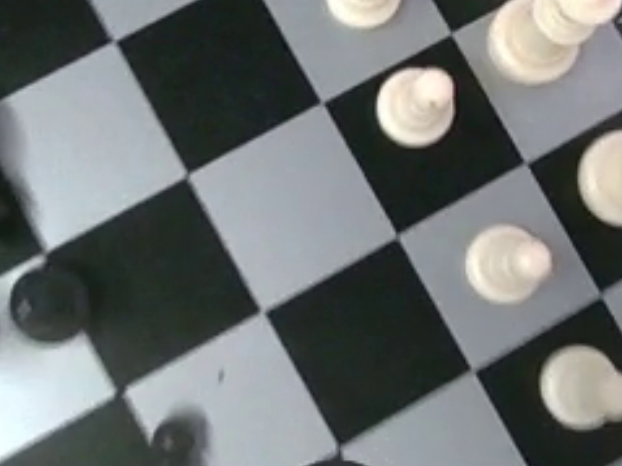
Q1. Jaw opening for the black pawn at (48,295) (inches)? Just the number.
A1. 0.6

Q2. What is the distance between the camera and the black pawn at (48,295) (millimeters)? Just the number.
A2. 194

